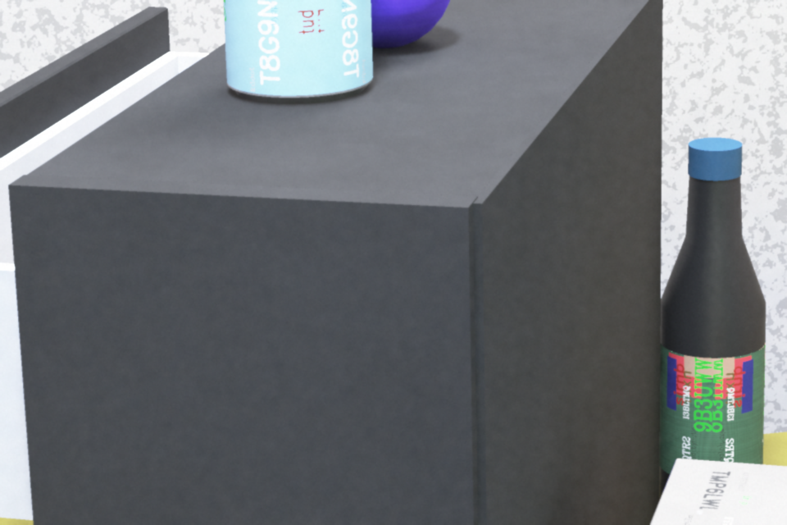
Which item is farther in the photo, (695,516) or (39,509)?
(695,516)

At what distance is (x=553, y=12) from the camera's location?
1.270m

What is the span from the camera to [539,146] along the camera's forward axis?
1.033m

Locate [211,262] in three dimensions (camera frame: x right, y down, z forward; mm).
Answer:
(-71, 0, 961)

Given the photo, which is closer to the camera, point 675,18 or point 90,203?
point 90,203

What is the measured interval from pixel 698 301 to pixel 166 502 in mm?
468

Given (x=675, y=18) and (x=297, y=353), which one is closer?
(x=297, y=353)

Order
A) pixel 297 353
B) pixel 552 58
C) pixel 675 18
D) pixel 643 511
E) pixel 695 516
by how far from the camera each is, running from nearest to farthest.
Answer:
pixel 297 353 < pixel 695 516 < pixel 552 58 < pixel 643 511 < pixel 675 18

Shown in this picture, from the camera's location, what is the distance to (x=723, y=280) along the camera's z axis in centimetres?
137.7

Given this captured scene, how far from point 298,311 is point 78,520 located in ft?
0.451

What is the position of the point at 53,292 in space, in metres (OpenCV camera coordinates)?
(-0.135, 0.012, 0.983)

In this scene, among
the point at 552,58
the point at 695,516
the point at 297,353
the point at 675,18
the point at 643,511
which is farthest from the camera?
the point at 675,18

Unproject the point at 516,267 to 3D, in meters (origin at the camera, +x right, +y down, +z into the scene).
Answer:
(0.050, 0.002, 1.001)

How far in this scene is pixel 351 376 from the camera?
37.81 inches

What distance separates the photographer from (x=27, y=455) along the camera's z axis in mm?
1038

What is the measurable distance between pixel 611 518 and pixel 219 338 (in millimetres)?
361

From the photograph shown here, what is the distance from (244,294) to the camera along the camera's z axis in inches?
37.86

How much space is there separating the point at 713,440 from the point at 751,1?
0.448 meters

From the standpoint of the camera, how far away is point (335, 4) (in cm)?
108.1

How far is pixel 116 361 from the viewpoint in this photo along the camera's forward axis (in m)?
0.985

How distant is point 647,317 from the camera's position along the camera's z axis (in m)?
1.347

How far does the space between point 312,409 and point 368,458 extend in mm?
29

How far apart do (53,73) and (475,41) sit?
21.6cm
